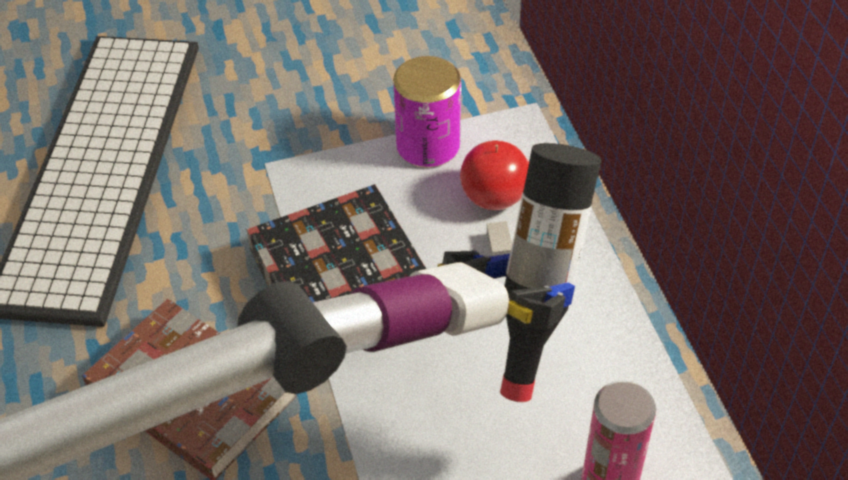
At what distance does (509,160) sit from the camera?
51.90 inches

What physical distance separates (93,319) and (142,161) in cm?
22.0

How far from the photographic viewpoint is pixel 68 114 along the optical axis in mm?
1455

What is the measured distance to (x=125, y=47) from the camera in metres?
1.527

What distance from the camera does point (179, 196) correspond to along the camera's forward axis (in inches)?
54.60

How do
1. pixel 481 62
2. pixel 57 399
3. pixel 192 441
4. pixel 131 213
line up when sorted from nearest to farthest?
pixel 57 399 → pixel 192 441 → pixel 131 213 → pixel 481 62

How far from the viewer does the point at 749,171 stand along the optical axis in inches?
61.77

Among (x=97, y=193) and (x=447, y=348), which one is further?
(x=97, y=193)

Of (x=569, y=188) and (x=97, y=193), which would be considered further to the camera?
(x=97, y=193)

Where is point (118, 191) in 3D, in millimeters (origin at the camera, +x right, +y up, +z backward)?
(-340, 54, -1370)

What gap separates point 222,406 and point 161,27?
60.3 centimetres

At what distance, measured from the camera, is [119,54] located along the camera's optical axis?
151.8 cm

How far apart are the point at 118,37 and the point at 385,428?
0.660 meters

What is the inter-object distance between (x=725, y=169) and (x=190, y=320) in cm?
76.8

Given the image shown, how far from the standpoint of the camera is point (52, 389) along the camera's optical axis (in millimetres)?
1223

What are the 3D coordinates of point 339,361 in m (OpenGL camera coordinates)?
(-0.061, -0.088, -0.894)

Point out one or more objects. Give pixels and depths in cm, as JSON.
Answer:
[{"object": "bottle", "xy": [546, 247], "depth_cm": 104.2}]

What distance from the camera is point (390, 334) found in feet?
3.046
